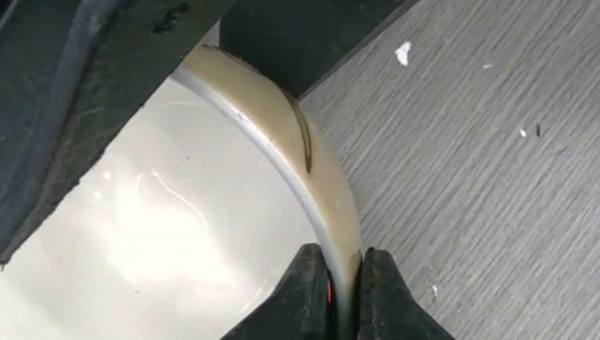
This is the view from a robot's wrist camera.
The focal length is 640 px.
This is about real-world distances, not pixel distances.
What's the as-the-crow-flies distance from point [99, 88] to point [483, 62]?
22.3 cm
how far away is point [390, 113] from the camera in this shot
27.8 cm
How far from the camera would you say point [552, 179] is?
26.3 cm
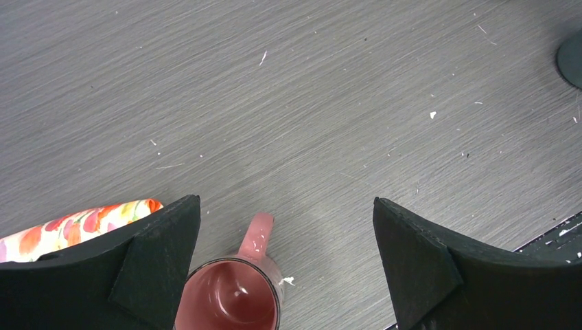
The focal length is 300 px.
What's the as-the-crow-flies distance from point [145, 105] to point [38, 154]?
15.2 cm
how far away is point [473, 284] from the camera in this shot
6.9 cm
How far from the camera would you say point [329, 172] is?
37.3 cm
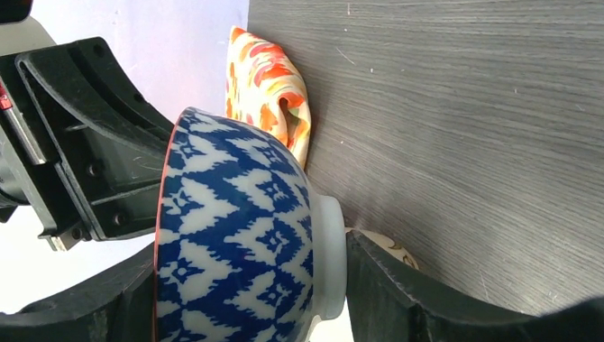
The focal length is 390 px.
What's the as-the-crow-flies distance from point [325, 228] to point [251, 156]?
3.4 cm
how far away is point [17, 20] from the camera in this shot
18.7 cm
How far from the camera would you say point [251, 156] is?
11.7 cm
